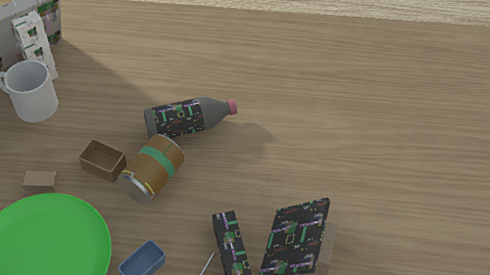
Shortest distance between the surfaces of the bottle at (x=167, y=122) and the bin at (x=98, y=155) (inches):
2.2
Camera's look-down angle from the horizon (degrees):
54
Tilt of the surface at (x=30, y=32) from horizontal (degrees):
90
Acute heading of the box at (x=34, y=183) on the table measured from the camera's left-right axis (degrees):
1
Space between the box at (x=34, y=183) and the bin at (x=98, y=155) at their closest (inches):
1.8
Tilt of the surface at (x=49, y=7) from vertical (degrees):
20
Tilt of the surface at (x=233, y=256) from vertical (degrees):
90
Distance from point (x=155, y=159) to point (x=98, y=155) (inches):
5.8
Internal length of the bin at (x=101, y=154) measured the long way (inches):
2.7
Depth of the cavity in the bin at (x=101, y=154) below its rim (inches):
1.4
